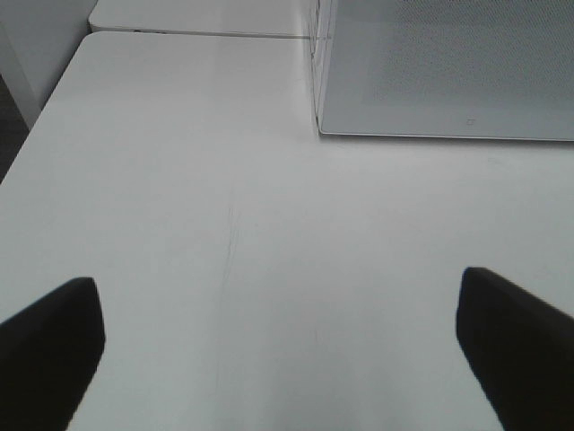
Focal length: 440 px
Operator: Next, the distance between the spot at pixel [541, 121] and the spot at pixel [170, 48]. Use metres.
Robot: 0.526 metres.
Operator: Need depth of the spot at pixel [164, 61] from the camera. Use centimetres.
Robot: 66.5 centimetres.
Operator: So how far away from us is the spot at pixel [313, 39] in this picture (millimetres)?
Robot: 614 millimetres.
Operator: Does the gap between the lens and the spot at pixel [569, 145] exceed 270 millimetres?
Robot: Yes.
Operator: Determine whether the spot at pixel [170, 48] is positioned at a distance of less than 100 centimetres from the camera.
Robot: Yes.
